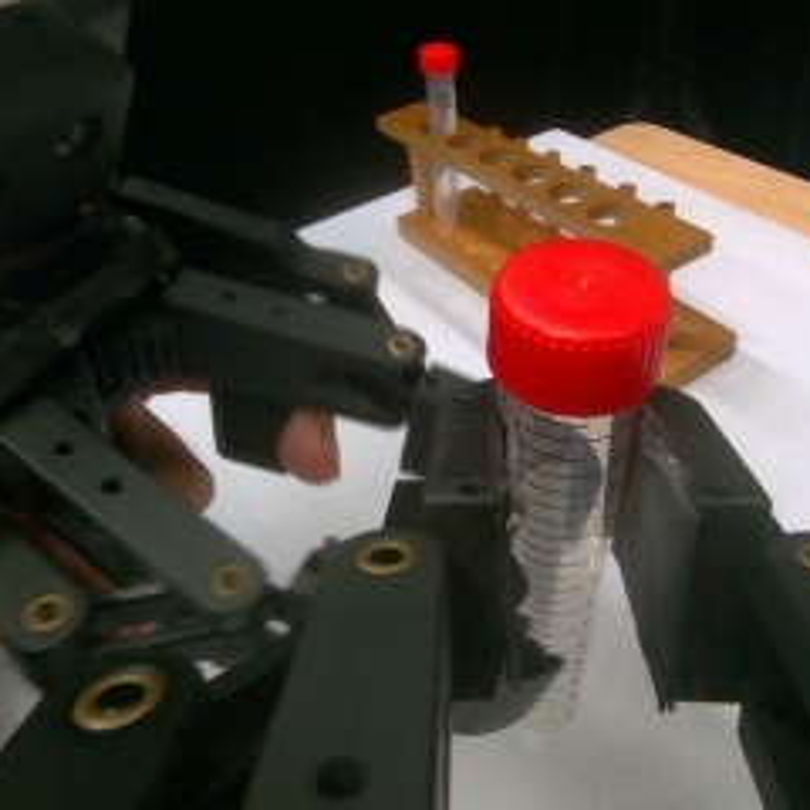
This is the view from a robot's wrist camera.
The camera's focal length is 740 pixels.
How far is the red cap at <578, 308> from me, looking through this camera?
Approx. 2.7 in.
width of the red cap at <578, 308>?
Approx. 0.6 in.
